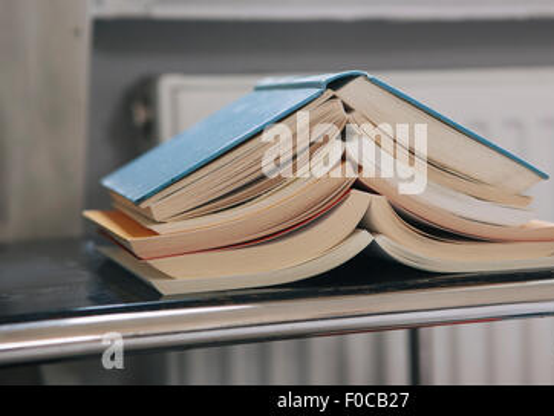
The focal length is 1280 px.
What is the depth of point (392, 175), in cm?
63.1
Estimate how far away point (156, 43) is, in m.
0.971
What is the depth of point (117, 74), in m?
0.966
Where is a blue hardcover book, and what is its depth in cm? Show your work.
Pixel: (245, 129)
Edges: (101, 181), (542, 172)
Apparent size = √((542 - 101)² + (181 - 172)²) = 441 px
Real size ≈ 23.3 cm
Depth = focal length × real size / apparent size = 1280 × 23.3 / 441 = 67.6 cm
